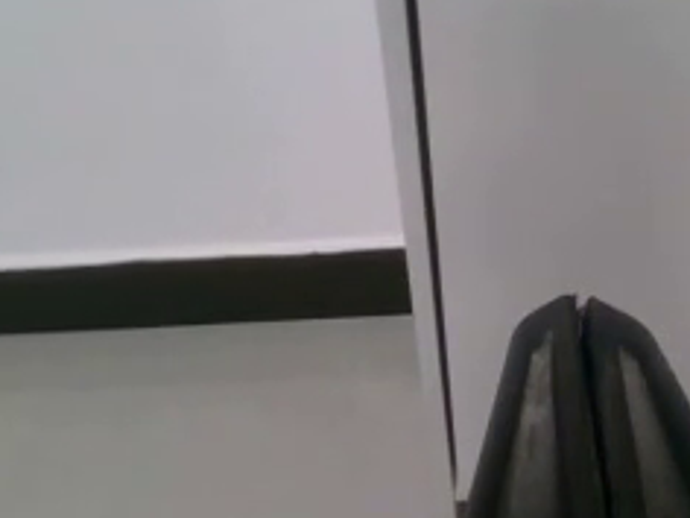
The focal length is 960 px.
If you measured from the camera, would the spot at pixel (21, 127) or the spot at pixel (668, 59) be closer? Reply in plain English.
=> I'd say the spot at pixel (668, 59).
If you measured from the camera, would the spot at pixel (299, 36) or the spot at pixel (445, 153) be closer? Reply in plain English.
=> I'd say the spot at pixel (445, 153).
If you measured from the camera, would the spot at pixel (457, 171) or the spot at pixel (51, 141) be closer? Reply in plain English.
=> I'd say the spot at pixel (457, 171).
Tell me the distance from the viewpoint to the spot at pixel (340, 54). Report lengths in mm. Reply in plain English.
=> Estimated at 686 mm.
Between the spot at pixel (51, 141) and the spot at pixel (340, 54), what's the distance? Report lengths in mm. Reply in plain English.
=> approx 226 mm
